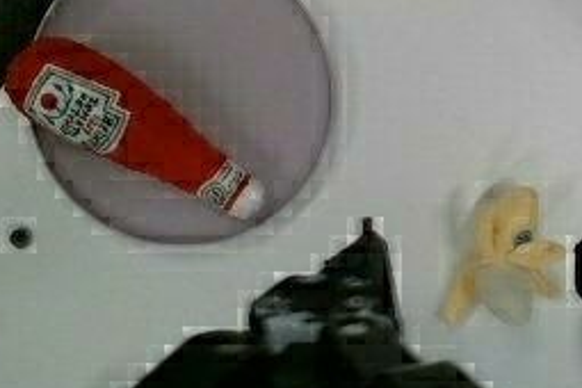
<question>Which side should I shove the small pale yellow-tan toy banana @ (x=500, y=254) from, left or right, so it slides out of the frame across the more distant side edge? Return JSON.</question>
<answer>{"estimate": "right"}</answer>
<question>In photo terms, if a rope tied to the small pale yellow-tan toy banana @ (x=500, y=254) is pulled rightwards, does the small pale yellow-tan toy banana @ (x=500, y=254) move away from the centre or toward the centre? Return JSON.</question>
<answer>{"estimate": "away from the centre"}</answer>
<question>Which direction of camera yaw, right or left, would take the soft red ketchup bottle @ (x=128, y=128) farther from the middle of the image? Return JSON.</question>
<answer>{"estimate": "right"}</answer>
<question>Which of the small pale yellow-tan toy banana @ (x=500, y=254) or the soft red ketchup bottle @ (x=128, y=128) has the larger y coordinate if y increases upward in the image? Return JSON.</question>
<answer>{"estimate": "the soft red ketchup bottle"}</answer>
